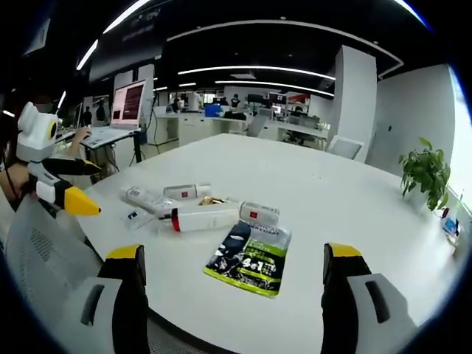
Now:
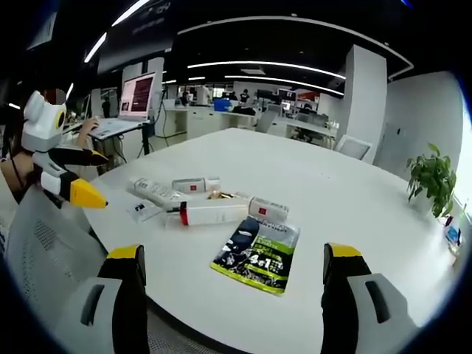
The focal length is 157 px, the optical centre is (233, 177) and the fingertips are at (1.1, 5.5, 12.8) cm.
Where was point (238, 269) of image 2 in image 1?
[231, 273]
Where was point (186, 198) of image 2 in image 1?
[177, 205]
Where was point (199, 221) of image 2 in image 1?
[191, 227]
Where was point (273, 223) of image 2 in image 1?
[265, 227]
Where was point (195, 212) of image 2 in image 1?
[186, 218]
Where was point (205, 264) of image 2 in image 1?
[198, 269]
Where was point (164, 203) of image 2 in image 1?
[156, 210]
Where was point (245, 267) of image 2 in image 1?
[237, 271]
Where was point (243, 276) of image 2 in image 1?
[235, 279]
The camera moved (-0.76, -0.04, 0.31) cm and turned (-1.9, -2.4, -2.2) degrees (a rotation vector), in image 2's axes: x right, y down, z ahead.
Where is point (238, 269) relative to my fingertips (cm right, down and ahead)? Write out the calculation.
Match in image 1: (231, 273)
Lens distortion: too large to triangulate
Depth by eye ≈ 20.6 cm
Right of the camera ≈ 0.8 cm
Down from the camera ≈ 13.9 cm
Offset = (right, down, depth) - fingertips = (0.8, 13.9, 20.6) - (1.1, 5.5, 12.8) = (-0.3, 8.4, 7.8) cm
Would the fingertips close on that exact spot? no
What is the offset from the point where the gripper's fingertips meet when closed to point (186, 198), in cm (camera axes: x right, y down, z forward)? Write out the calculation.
Match in image 1: (177, 205)
Lens distortion: small
Corrected for the turn = (177, 205) rotated by (1.9, 2.4, 2.2) degrees = (184, 197)
Disparity in x = 184 - 186 = -2 px, too small to triangulate
Depth by eye ≈ 34.6 cm
Right of the camera ≈ -10.9 cm
Down from the camera ≈ 4.9 cm
Offset = (right, down, depth) - fingertips = (-10.9, 4.9, 34.6) - (1.1, 5.5, 12.8) = (-12.0, -0.6, 21.8) cm
Would the fingertips close on that exact spot? no
